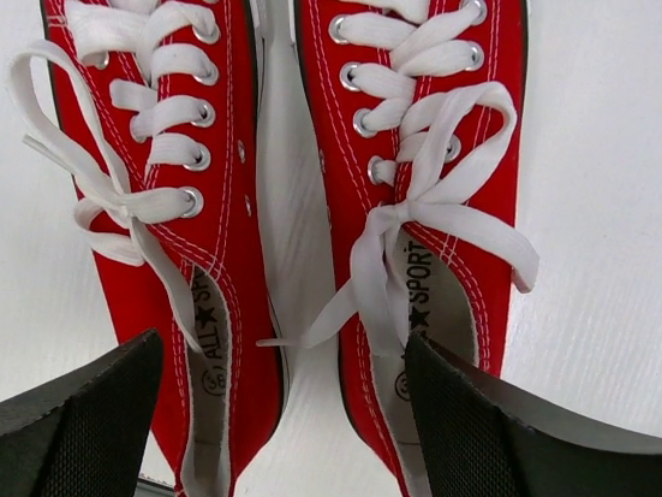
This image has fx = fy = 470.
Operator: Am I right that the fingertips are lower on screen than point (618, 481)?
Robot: no
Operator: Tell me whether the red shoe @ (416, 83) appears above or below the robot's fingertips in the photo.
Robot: above
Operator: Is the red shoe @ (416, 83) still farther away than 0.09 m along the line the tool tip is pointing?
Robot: no
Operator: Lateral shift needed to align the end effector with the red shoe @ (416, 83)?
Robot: right 0.044 m
